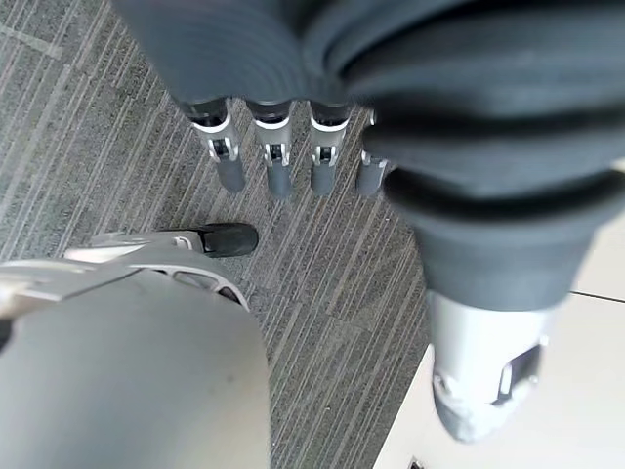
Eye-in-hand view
**Question:** Which is farther out, the spot at pixel [273, 174] or the spot at pixel [291, 412]?
**Answer:** the spot at pixel [291, 412]

**Question:** Which is farther out, the spot at pixel [436, 277] or the spot at pixel [557, 363]?
**Answer:** the spot at pixel [557, 363]

**Question:** Which is farther out, the spot at pixel [21, 152] or the spot at pixel [71, 323]?
**Answer:** the spot at pixel [21, 152]

**Question:** Find the distance between the spot at pixel [38, 288] and the camera.
**Answer:** 115 mm

**Question:** How long would a straight line from the spot at pixel [71, 323] to the spot at pixel [21, 152] be?
**Answer:** 673 mm

